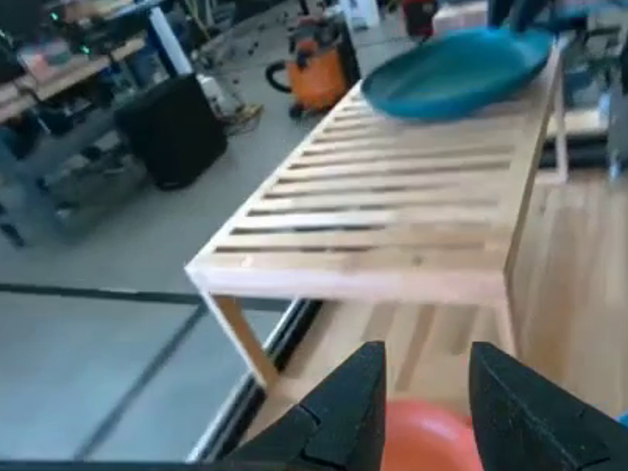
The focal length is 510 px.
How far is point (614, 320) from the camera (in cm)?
46.3
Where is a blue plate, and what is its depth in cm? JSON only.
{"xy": [472, 64], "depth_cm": 54.0}
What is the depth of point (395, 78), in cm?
55.0
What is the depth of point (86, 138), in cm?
332.0
